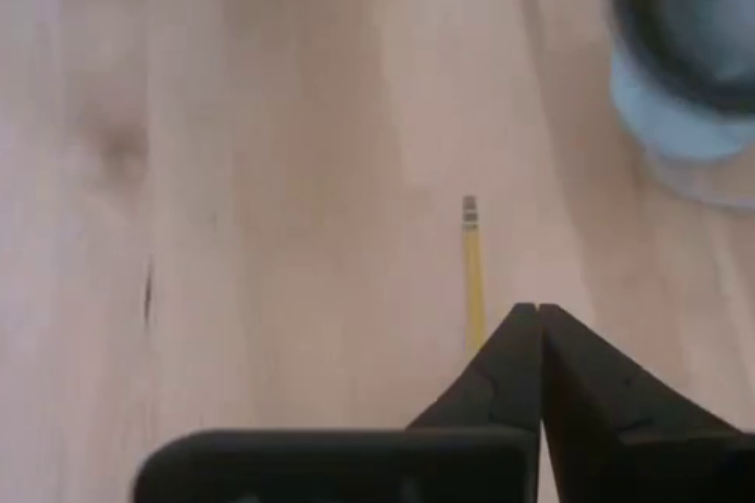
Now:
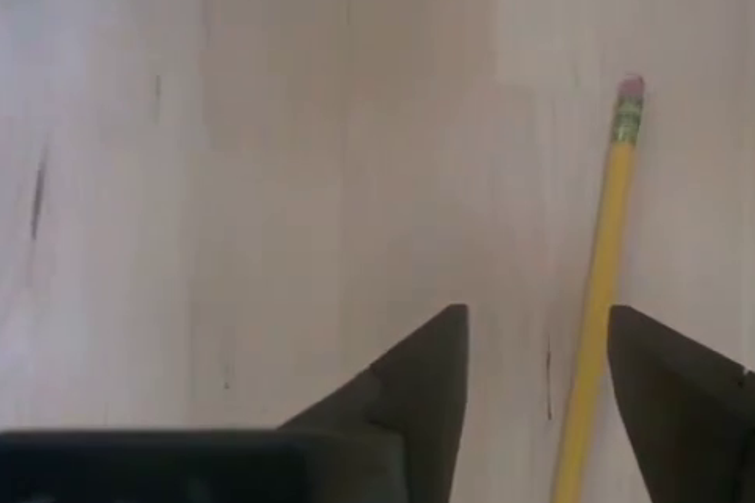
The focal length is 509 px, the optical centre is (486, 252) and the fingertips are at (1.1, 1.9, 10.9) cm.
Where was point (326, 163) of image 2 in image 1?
[317, 254]
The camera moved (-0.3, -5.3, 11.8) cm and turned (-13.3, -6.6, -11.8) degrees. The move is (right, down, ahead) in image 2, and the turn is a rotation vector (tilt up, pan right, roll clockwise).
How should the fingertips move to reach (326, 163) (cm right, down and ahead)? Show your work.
Match in image 1: (317, 254)
Lens distortion: small
With the camera's turn undone = (317, 254) rotated by (13.3, 6.6, 11.8) degrees = (391, 107)
Disparity in x = 391 - 326 = 65 px
Pixels from centre = 391 - 486 = -95 px
Depth = (focal length * move right - pixels from centre * move ahead) / disparity = (509 * (-0.3) - (-95) * 11.8) / 65 = (-152.7 - (-1121)) / 65 = 968.3 / 65 = 14.9 cm
Right of the camera = (x - centre x) * depth / focal length = (326 - 486) * 14.9 / 509 = -4.7 cm
Down from the camera = (y - centre y) * depth / focal length = (163 - 252) * 14.9 / 509 = -2.6 cm
Offset = (right, down, depth) - fingertips = (-4.7, -2.6, 14.9) - (1.1, 1.9, 10.9) = (-5.8, -4.5, 4.0) cm
Between the fingers? no
